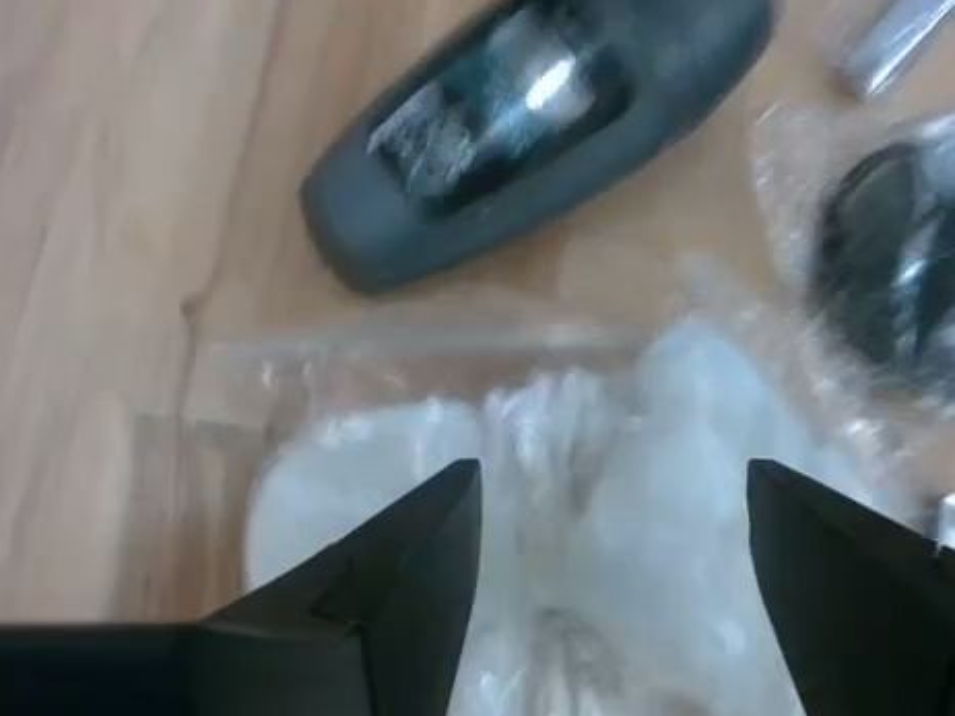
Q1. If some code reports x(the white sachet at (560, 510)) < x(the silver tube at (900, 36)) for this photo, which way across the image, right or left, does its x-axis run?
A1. right

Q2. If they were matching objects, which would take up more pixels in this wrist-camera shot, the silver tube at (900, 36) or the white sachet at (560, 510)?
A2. the white sachet

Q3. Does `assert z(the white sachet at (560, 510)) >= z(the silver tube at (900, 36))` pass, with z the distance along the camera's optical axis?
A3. no

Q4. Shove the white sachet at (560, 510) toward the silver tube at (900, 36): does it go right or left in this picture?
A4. right

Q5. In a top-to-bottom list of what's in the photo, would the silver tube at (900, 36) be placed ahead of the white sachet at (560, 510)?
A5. yes

